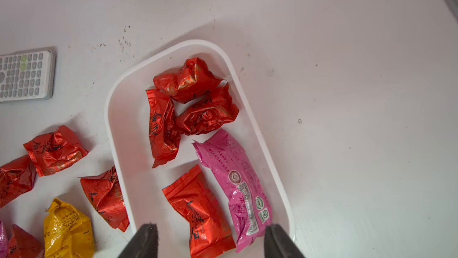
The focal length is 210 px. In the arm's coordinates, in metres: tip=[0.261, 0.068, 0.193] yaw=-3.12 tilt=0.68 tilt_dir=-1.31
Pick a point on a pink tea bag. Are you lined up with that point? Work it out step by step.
Pink tea bag: pixel (221, 153)
Going straight down, the gripper lands at: (241, 194)
Offset right in the picture ~ -0.024 m
Offset up in the picture ~ 0.042 m
Picture right, in the arm's axes = (cos(yaw), sin(yaw)) = (cos(-3.12), sin(-3.12)) = (-1.000, -0.022)
Picture up, in the arm's axes = (-sin(yaw), cos(yaw)) = (0.022, -1.000)
Move = offset right * picture right + offset up * picture up = -0.024 * (-1.000, -0.022) + 0.042 * (0.022, -1.000) = (0.025, -0.041) m
Target = tip + move = (0.261, 0.068) + (0.025, -0.041) = (0.286, 0.027) m
Distance to move = sqrt(0.025**2 + (-0.041)**2) = 0.048 m
Lined up (within 0.02 m)? 0.048 >= 0.02, so no
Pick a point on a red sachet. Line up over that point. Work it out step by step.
Red sachet: pixel (188, 194)
Going straight down, the gripper lands at: (241, 194)
Offset right in the picture ~ -0.067 m
Offset up in the picture ~ -0.006 m
Picture right, in the arm's axes = (cos(yaw), sin(yaw)) = (cos(-3.12), sin(-3.12)) = (-1.000, -0.022)
Picture up, in the arm's axes = (-sin(yaw), cos(yaw)) = (0.022, -1.000)
Move = offset right * picture right + offset up * picture up = -0.067 * (-1.000, -0.022) + (-0.006) * (0.022, -1.000) = (0.067, 0.007) m
Target = tip + move = (0.261, 0.068) + (0.067, 0.007) = (0.328, 0.075) m
Distance to move = sqrt(0.067**2 + 0.007**2) = 0.067 m
Lined up already (within 0.02 m)? 0.067 >= 0.02, so no
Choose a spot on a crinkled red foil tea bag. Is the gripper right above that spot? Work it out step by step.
Crinkled red foil tea bag: pixel (55, 149)
Going straight down, the gripper lands at: (241, 194)
Offset right in the picture ~ -0.275 m
Offset up in the picture ~ 0.048 m
Picture right, in the arm's axes = (cos(yaw), sin(yaw)) = (cos(-3.12), sin(-3.12)) = (-1.000, -0.022)
Picture up, in the arm's axes = (-sin(yaw), cos(yaw)) = (0.022, -1.000)
Move = offset right * picture right + offset up * picture up = -0.275 * (-1.000, -0.022) + 0.048 * (0.022, -1.000) = (0.276, -0.042) m
Target = tip + move = (0.261, 0.068) + (0.276, -0.042) = (0.537, 0.026) m
Distance to move = sqrt(0.276**2 + (-0.042)**2) = 0.279 m
Lined up (within 0.02 m)? 0.279 >= 0.02, so no
